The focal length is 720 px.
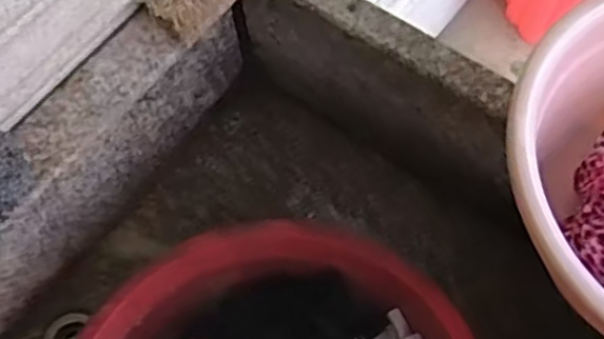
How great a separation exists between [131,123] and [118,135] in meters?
0.018

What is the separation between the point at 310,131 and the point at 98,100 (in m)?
0.281

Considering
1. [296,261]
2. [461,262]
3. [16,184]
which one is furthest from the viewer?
[461,262]

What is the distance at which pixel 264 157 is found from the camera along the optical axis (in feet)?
2.785

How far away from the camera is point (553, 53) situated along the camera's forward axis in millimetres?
487

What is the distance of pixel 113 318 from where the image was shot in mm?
660

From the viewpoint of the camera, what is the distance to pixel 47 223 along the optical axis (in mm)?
727

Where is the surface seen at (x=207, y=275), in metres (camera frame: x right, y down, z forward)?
(-0.090, 0.102, 0.691)

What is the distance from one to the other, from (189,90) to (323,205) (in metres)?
0.198

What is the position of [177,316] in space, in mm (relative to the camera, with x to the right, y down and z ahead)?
(-117, 139, 680)

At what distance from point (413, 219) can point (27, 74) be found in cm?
41.9

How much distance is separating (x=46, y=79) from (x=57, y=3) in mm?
72

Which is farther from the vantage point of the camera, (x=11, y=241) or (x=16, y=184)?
(x=11, y=241)

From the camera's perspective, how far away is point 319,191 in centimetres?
83.2

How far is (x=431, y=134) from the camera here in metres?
0.746

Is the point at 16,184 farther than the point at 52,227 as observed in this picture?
No

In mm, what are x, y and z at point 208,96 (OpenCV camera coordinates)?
(-108, -84, 848)

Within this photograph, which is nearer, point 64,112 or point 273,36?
point 64,112

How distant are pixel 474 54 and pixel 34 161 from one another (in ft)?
3.683

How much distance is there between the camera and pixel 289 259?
27.13 inches

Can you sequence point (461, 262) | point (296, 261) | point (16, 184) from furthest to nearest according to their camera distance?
point (461, 262)
point (296, 261)
point (16, 184)

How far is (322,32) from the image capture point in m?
0.733

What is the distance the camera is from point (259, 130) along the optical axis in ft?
2.831
